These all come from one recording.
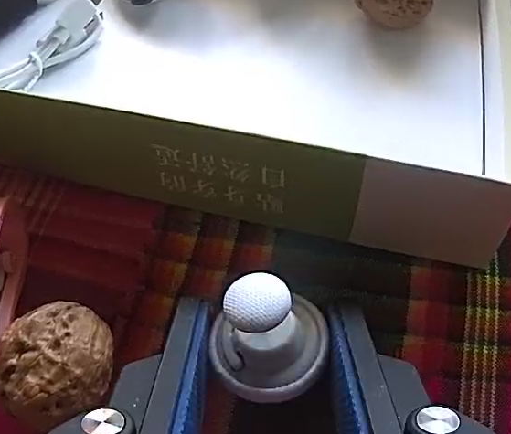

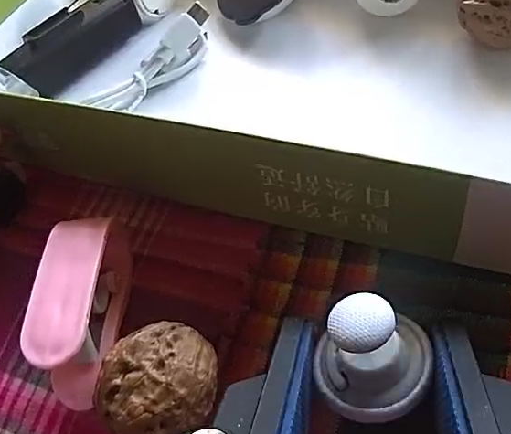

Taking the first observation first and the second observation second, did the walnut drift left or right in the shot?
right
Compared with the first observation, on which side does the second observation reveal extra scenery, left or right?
left
